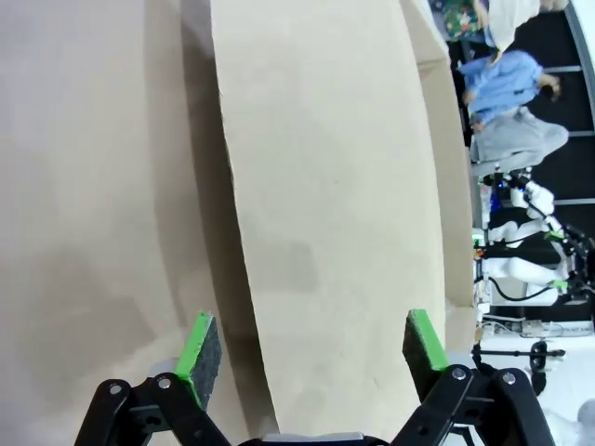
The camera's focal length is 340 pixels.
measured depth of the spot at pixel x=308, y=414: 7.0 inches
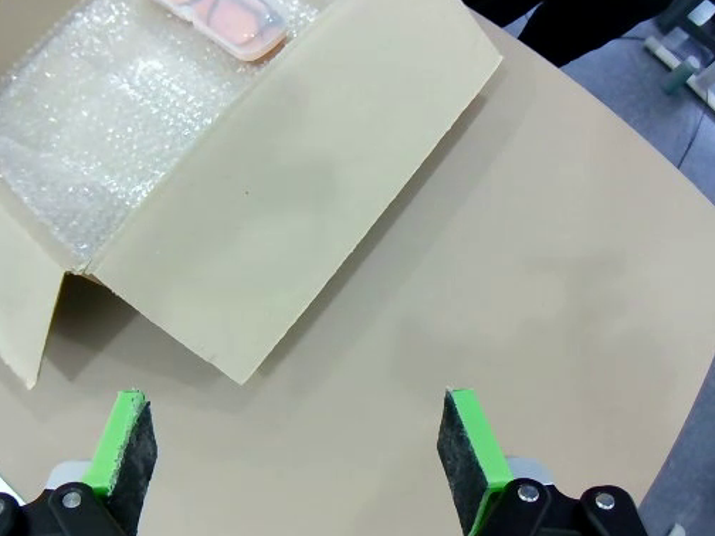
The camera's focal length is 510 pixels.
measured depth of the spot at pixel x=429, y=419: 14.8 inches
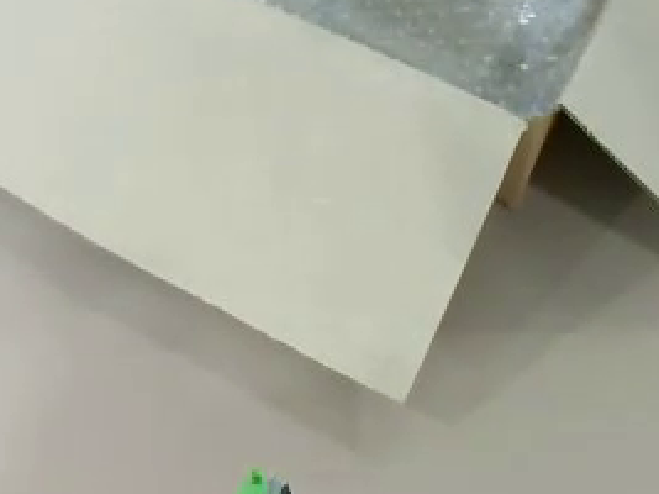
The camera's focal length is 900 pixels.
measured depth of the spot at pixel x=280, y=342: 16.2 inches
